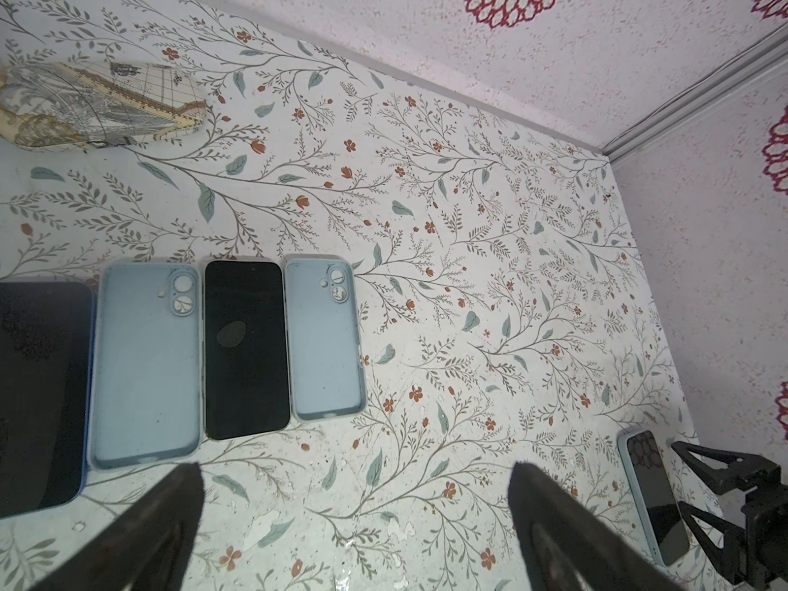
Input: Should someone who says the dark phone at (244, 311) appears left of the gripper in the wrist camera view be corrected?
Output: no
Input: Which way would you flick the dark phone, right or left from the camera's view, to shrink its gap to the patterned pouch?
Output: left
